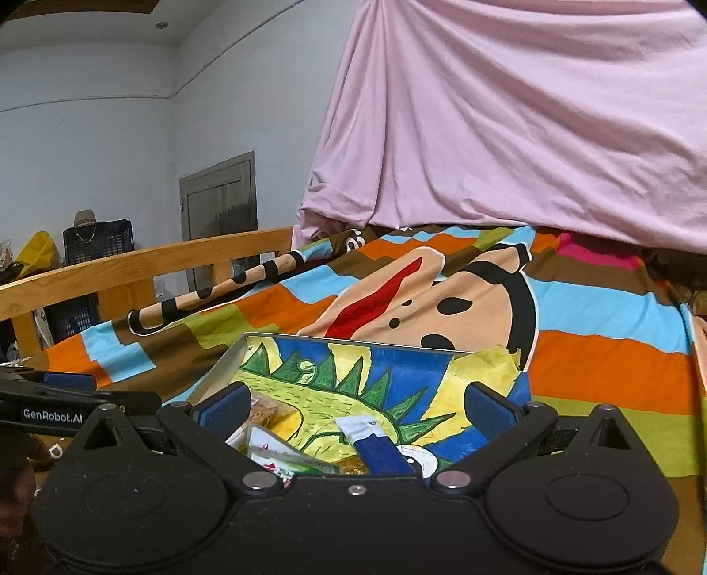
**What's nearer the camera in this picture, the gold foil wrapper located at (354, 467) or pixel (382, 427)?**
the gold foil wrapper located at (354, 467)

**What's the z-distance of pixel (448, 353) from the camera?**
roughly 14.9 inches

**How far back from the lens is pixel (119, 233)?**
roughly 66.4 inches

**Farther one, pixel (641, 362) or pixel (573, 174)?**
pixel (573, 174)

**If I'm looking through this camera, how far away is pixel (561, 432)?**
roughly 3.0 inches

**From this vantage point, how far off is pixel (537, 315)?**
roughly 15.3 inches

